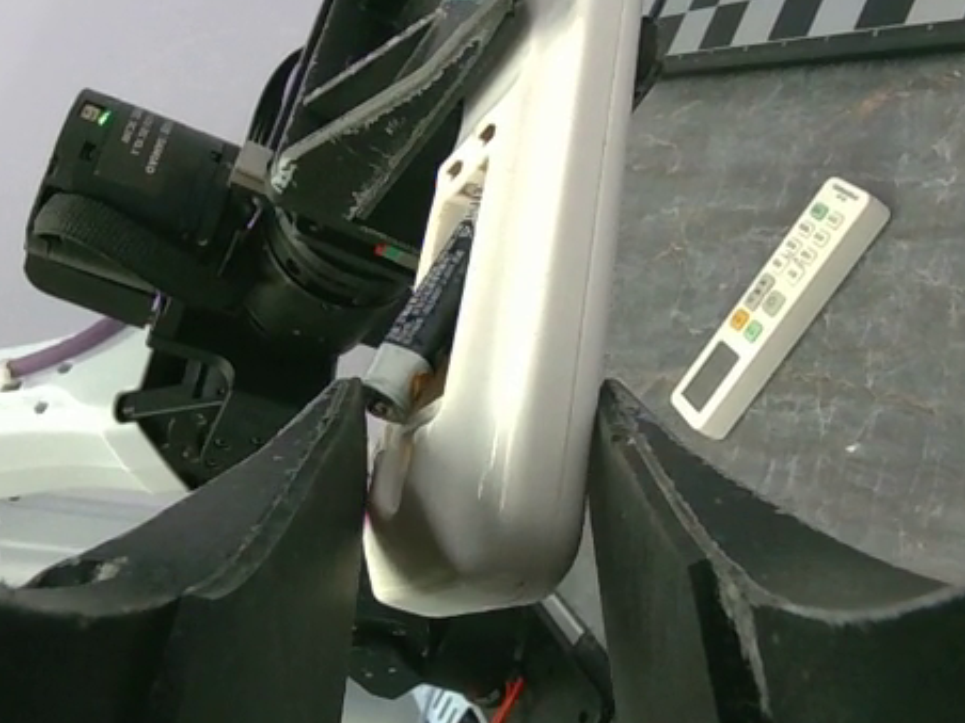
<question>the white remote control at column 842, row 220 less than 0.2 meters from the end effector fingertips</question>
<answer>no</answer>
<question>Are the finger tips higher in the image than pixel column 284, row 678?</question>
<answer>yes</answer>
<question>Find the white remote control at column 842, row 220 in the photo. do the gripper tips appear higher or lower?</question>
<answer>lower</answer>
